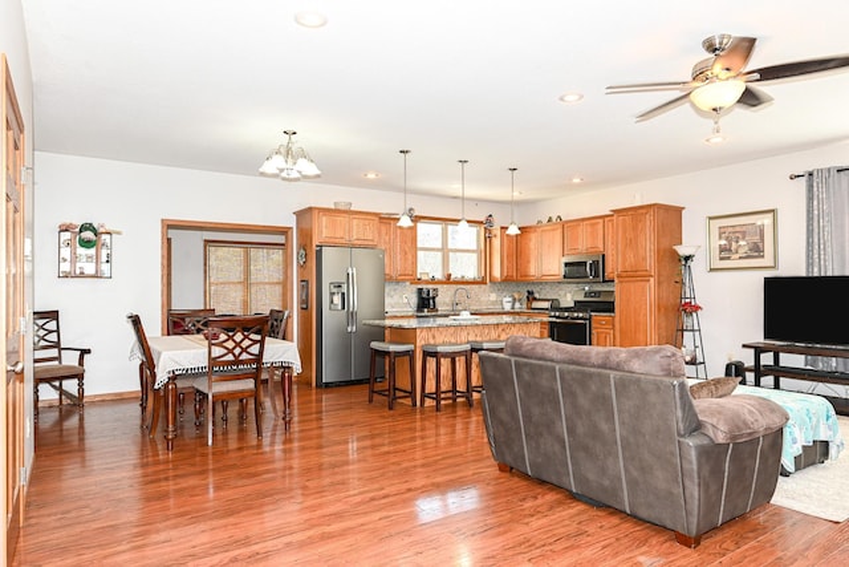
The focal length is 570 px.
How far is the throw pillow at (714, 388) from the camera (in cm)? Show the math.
Endpoints: (689, 388), (739, 384)
Physical span ≈ 28.5 cm
Span in the image = √((739 − 689)² + (388 − 384)²) = 50 px
Distance from the camera = focal length × physical span / span in the image = 570 × 28.5 / 50 = 324.9 cm
